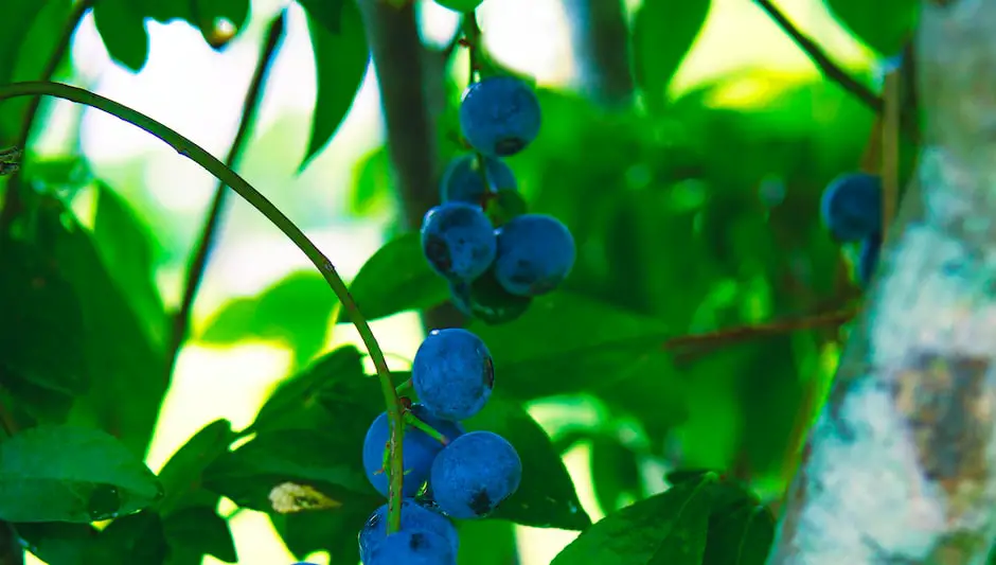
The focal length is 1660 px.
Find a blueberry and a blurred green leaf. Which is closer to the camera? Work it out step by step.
Blueberry: pixel (408, 524), depth ≈ 23.2 cm
Blurred green leaf: pixel (104, 332), depth ≈ 34.8 cm
Depths: 23.2 < 34.8
Answer: blueberry
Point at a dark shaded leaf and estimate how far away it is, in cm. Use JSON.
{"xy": [573, 347], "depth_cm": 31.0}
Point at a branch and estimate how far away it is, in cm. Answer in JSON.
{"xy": [220, 193], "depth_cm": 34.5}
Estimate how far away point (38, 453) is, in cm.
25.1
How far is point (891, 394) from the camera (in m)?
0.216
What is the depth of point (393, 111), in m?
0.372
